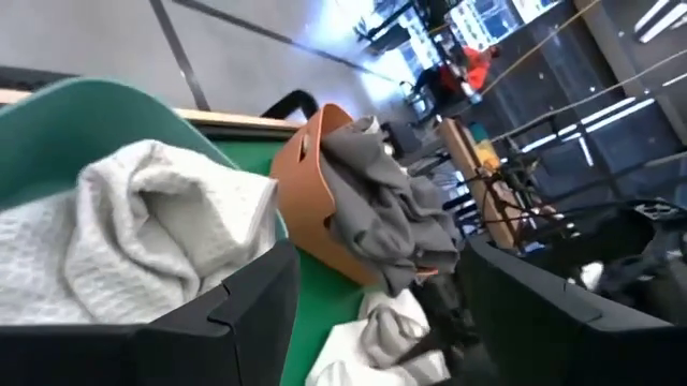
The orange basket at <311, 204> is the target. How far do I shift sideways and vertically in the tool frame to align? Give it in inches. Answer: 2.0 in left; 3.5 in down
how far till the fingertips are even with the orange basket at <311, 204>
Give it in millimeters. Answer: ~275 mm
